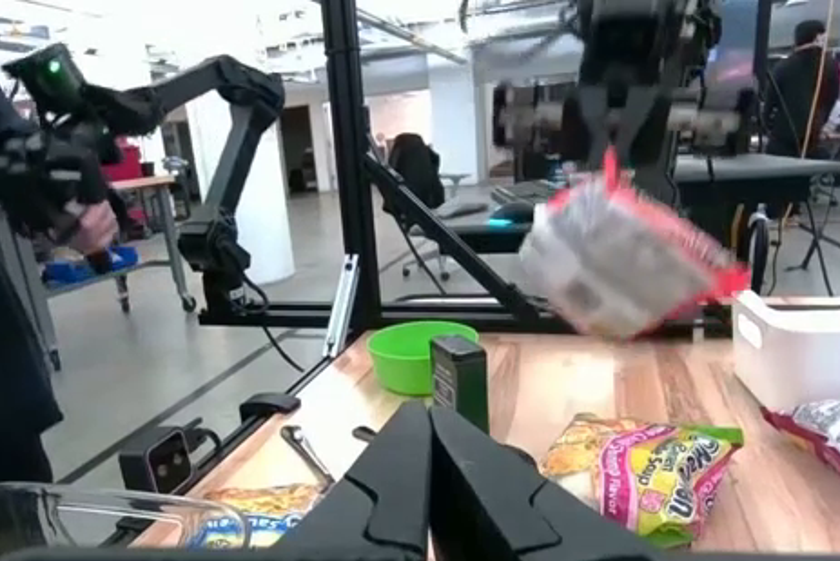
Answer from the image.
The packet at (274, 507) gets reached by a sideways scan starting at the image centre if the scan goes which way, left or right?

Left

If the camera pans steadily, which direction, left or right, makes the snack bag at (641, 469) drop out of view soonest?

Left

